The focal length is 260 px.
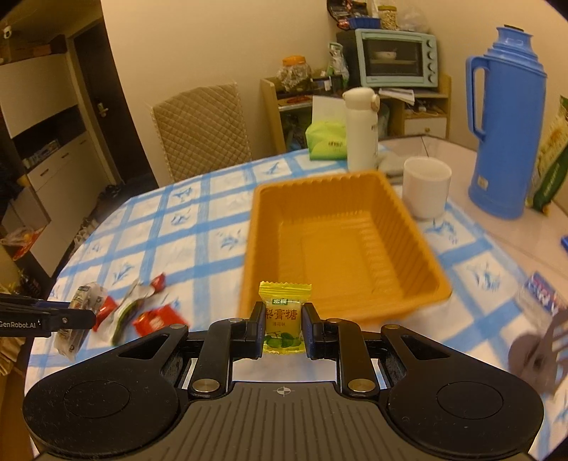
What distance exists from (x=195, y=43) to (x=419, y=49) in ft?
3.649

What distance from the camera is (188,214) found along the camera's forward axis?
0.538 meters

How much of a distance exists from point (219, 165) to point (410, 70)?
1077 mm

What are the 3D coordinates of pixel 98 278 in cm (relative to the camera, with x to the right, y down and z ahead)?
(-36.6, 6.6, 43.2)

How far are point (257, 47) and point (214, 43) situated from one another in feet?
0.724

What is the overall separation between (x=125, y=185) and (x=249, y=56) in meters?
2.425

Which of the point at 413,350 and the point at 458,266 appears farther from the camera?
the point at 458,266

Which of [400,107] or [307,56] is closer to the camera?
[400,107]

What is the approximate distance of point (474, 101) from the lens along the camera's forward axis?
309 mm

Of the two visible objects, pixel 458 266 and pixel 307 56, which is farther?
pixel 307 56

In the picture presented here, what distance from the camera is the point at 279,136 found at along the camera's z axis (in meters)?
1.121

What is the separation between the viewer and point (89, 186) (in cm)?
228.2

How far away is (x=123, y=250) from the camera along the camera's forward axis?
485 millimetres

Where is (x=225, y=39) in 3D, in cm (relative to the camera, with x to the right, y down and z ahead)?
(-29.5, -104.3, 102.0)

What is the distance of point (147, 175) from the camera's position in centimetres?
284.7

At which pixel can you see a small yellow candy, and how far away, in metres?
(284, 317), 0.137 metres

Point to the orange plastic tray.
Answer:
(341,248)

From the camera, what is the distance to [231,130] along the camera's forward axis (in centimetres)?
116.3

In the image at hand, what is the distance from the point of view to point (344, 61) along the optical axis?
3.417 feet
